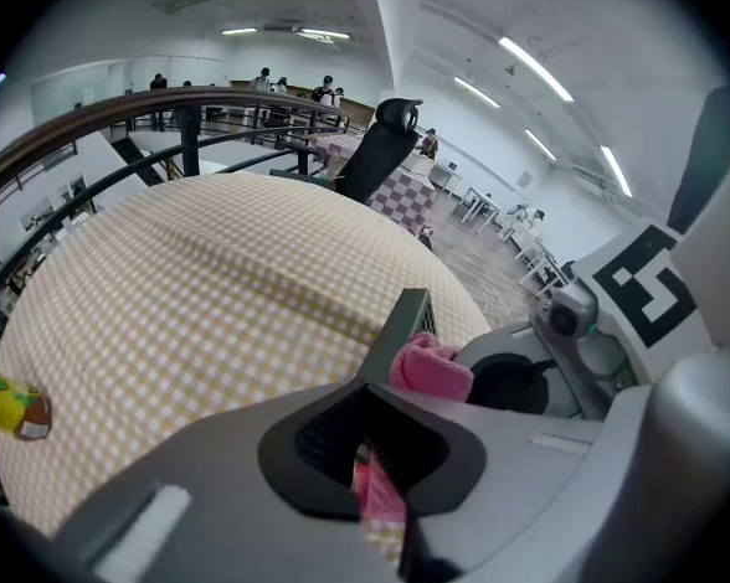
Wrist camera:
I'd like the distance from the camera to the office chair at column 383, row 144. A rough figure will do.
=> Approximately 71 centimetres
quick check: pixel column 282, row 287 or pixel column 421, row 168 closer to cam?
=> Pixel column 282, row 287
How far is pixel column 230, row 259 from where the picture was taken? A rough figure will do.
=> Approximately 24 centimetres
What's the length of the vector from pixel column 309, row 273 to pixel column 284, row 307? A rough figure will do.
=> Approximately 8 centimetres
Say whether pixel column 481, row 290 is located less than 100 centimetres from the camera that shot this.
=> No
